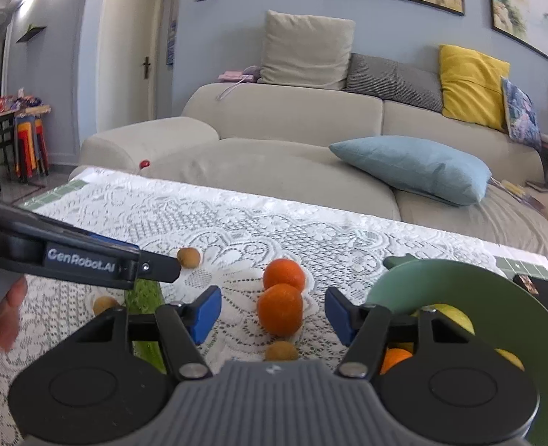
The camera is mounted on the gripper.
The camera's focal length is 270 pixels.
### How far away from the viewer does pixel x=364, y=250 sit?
~379 mm

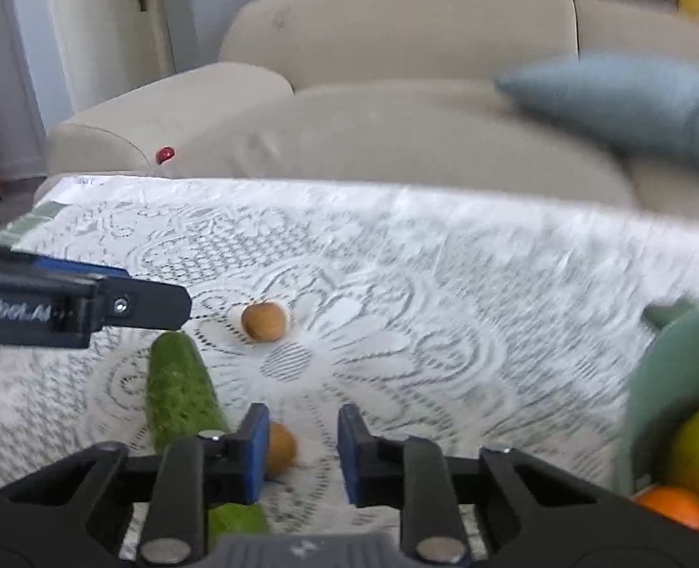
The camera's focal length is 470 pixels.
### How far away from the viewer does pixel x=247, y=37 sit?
~1199 mm

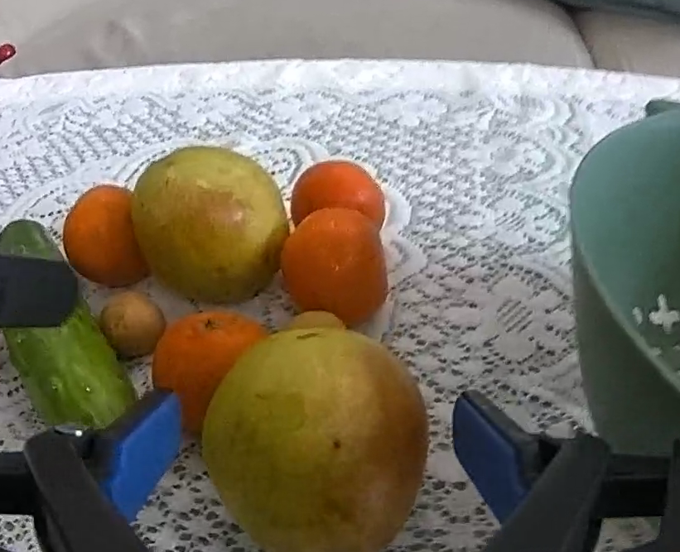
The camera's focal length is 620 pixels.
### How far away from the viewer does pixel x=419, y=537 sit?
~179 mm

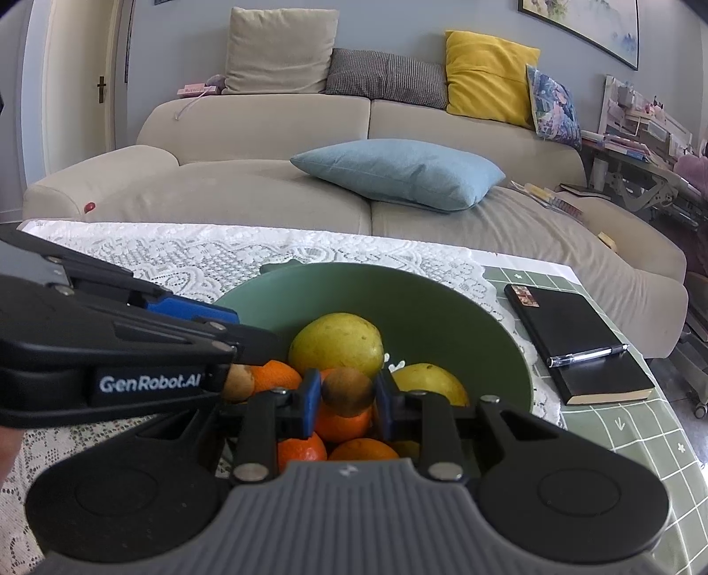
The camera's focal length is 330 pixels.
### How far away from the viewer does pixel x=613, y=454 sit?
~49 mm

